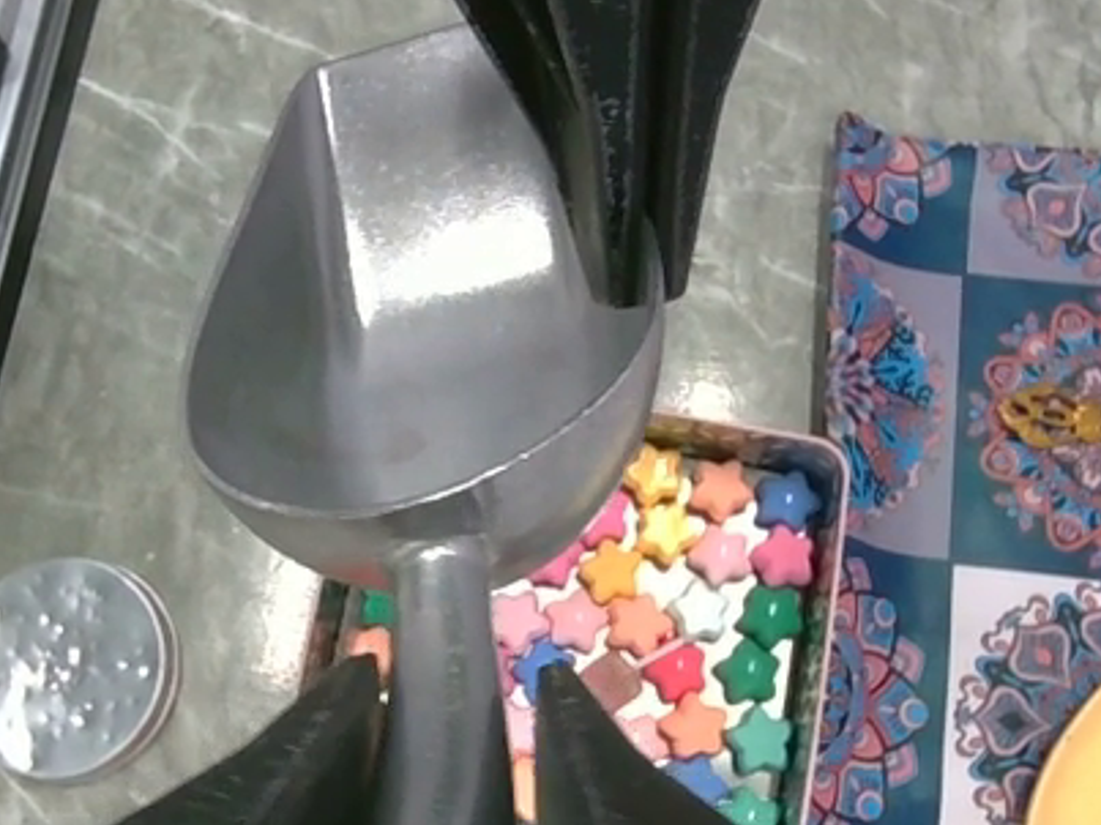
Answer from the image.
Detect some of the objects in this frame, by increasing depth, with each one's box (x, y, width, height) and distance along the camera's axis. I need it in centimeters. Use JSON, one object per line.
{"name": "star-shaped candy", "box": [724, 705, 68, 71], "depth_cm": 37.5}
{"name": "star-shaped candy", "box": [658, 694, 69, 65], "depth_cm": 37.9}
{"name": "star-shaped candy", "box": [713, 639, 66, 66], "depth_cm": 38.3}
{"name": "star-shaped candy", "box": [642, 645, 63, 60], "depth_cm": 38.4}
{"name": "star-shaped candy", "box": [738, 587, 65, 63], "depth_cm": 38.6}
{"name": "star-shaped candy", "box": [669, 582, 63, 60], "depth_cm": 38.7}
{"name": "star-shaped candy", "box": [607, 596, 68, 60], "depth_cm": 38.7}
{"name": "star-shaped candy", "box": [751, 525, 63, 62], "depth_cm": 38.8}
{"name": "star-shaped candy", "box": [544, 587, 65, 66], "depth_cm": 39.1}
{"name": "star-shaped candy", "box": [492, 590, 57, 63], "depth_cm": 39.1}
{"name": "star-shaped candy", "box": [686, 527, 63, 60], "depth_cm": 39.2}
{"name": "star-shaped candy", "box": [579, 541, 63, 63], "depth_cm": 39.2}
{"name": "star-shaped candy", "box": [757, 470, 65, 60], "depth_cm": 39.5}
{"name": "star-shaped candy", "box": [688, 459, 63, 66], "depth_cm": 39.5}
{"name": "star-shaped candy", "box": [623, 443, 57, 65], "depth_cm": 39.6}

